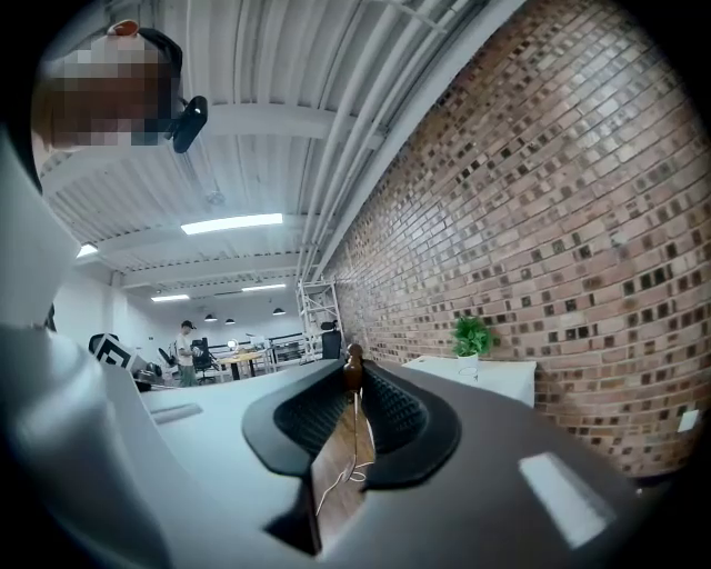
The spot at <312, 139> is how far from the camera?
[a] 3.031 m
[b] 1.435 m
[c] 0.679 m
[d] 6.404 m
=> b
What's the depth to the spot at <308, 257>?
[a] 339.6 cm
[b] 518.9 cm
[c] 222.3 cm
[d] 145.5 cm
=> a
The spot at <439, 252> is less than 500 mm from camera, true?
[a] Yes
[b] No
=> b
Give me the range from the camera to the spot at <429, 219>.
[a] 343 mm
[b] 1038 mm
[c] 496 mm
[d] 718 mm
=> b
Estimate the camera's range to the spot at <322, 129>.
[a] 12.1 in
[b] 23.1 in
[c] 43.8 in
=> c
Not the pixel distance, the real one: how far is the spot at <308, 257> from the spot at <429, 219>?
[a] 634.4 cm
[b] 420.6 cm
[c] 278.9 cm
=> c
